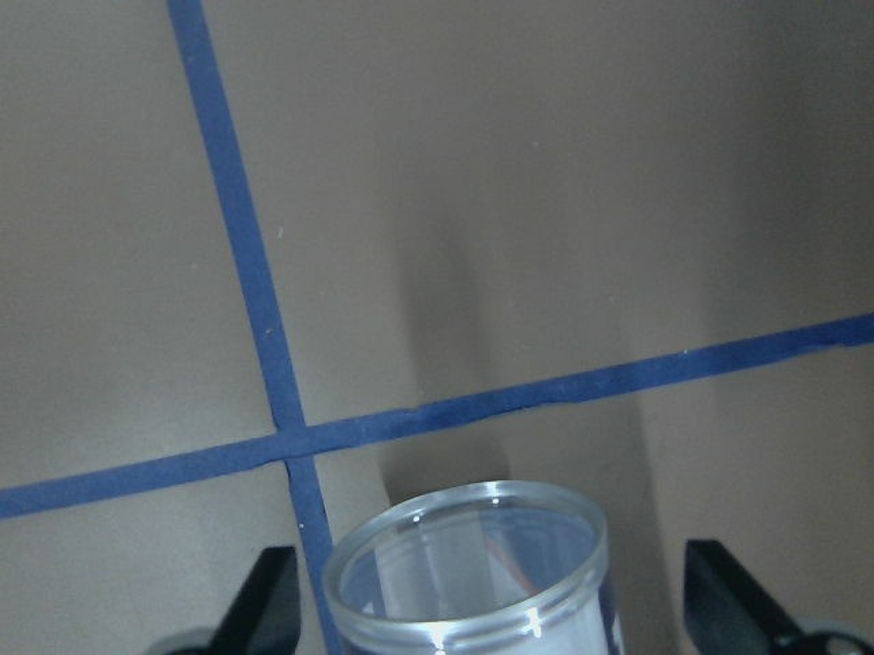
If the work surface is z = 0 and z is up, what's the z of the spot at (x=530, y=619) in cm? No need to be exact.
5 centimeters
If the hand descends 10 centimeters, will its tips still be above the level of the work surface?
no
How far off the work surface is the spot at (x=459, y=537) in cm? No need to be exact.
0 centimeters
